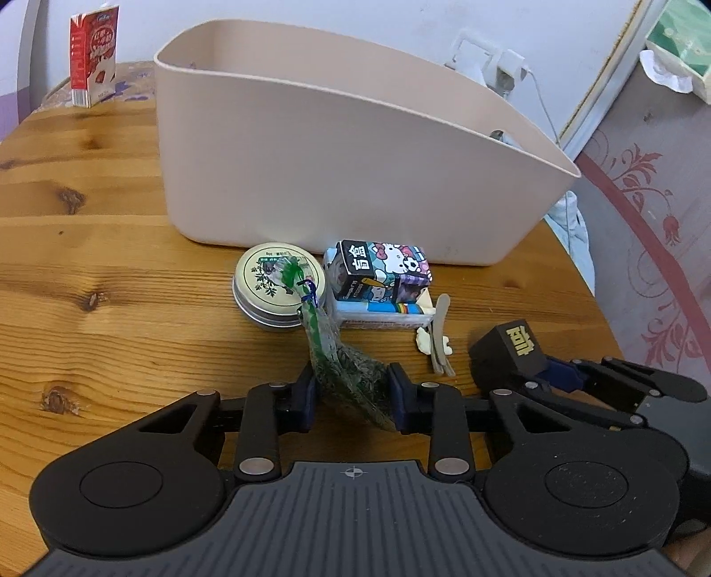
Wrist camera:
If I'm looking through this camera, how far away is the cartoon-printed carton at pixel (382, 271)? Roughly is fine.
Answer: Looks like 0.17 m.
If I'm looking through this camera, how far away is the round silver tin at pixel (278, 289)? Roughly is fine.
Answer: Looks like 0.17 m.
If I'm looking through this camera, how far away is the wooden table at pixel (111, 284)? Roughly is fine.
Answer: Looks like 0.16 m.
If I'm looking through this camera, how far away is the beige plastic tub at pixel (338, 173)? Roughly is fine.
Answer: Looks like 0.16 m.
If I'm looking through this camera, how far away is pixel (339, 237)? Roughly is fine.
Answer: Looks like 0.20 m.
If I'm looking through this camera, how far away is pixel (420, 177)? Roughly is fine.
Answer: Looks like 0.16 m.
